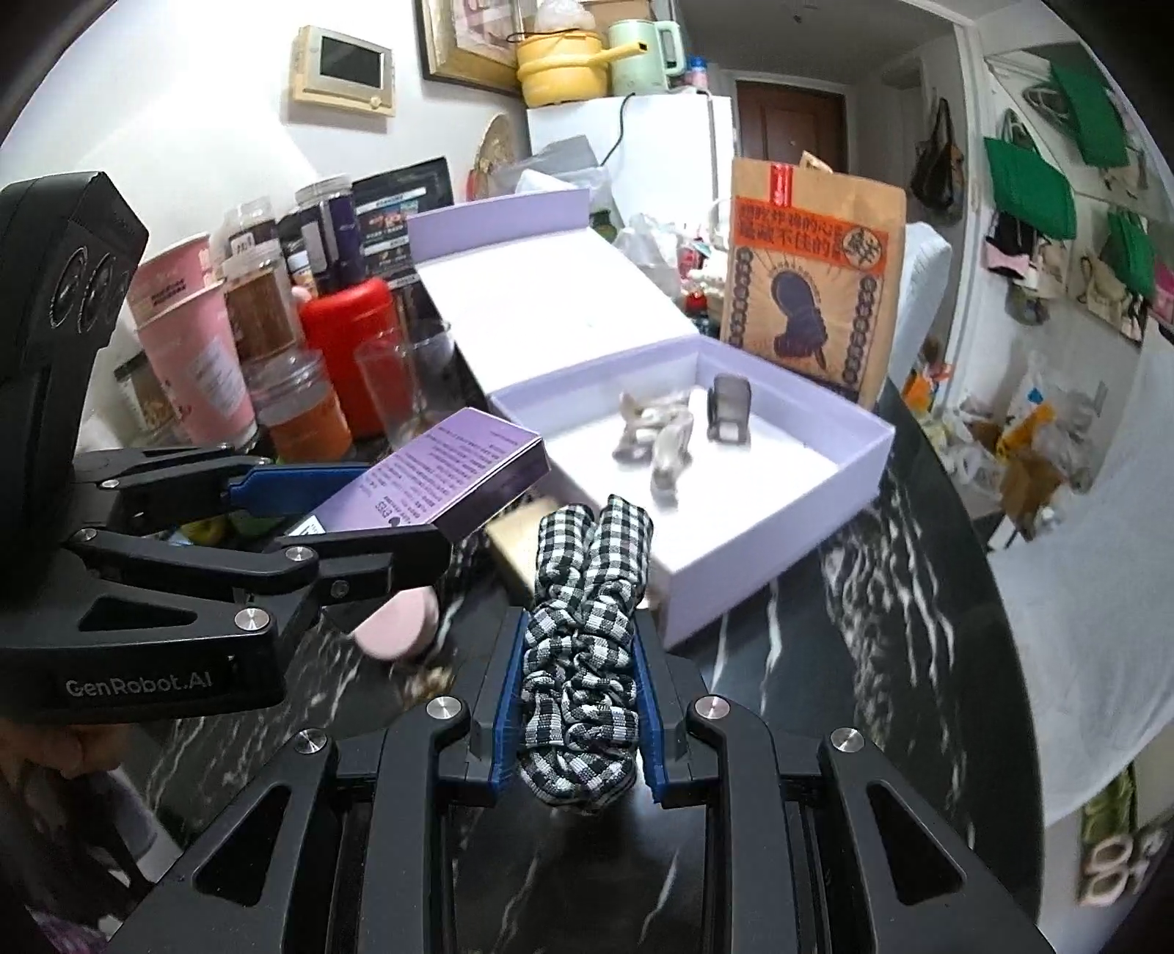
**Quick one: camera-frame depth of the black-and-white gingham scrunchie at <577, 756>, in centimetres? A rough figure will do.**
9 centimetres.

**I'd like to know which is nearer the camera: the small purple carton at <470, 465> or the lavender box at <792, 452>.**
The small purple carton.

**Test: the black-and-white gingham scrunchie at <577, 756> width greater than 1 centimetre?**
Yes.

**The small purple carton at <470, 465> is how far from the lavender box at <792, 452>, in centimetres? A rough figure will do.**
29 centimetres.

